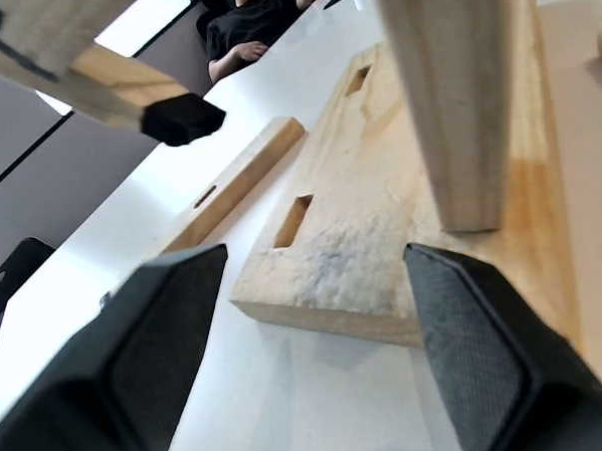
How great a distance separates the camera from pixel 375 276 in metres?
0.110

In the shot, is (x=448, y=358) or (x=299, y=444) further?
(x=299, y=444)

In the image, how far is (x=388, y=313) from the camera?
9.8 centimetres

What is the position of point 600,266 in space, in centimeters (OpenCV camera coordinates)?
(9.6, 1.3, 9.5)

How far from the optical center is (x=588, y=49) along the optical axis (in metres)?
0.161

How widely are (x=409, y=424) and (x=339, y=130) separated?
16.7 centimetres

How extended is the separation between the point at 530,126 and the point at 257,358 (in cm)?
15.7

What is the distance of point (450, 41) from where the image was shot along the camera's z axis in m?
0.062

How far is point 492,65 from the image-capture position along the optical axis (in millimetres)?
63

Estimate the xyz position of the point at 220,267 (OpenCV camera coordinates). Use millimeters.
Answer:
(-25, 13, 95)

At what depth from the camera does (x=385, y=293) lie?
0.340 feet

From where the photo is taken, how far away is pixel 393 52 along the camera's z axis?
0.066 metres

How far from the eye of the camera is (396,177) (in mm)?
140

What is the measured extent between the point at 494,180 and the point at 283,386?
0.114 meters

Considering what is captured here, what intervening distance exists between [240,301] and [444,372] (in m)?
0.102

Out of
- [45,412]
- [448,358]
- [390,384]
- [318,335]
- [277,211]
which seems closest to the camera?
[45,412]

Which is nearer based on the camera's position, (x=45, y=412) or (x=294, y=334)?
(x=45, y=412)

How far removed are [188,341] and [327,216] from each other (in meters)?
0.091

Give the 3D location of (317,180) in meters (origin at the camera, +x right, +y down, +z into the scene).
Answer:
(0.009, -0.026, 0.177)

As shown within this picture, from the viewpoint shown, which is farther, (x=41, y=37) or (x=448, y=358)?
(x=41, y=37)

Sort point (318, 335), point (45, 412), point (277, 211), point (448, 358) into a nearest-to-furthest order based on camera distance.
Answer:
1. point (45, 412)
2. point (448, 358)
3. point (318, 335)
4. point (277, 211)

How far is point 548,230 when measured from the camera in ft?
0.306

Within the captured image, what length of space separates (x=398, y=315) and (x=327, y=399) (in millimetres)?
50
